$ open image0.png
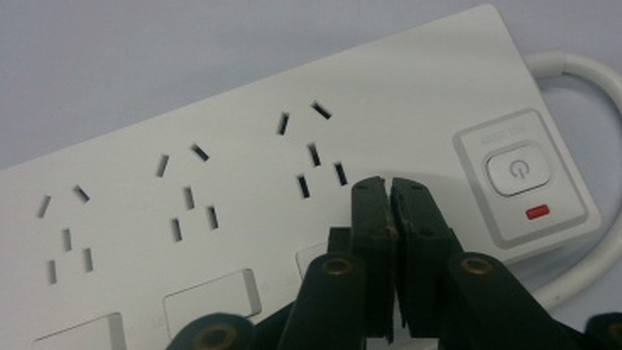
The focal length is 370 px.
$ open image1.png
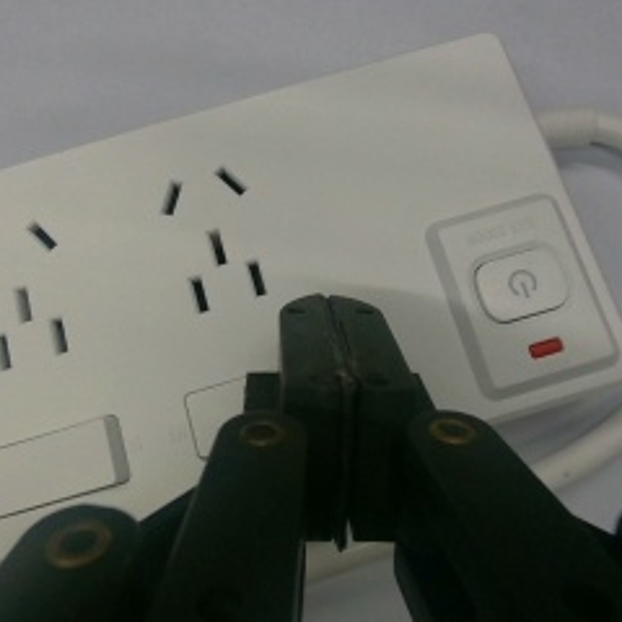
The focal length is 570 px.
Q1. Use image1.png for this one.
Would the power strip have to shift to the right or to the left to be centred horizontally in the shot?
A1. right

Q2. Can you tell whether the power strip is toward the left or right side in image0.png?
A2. left

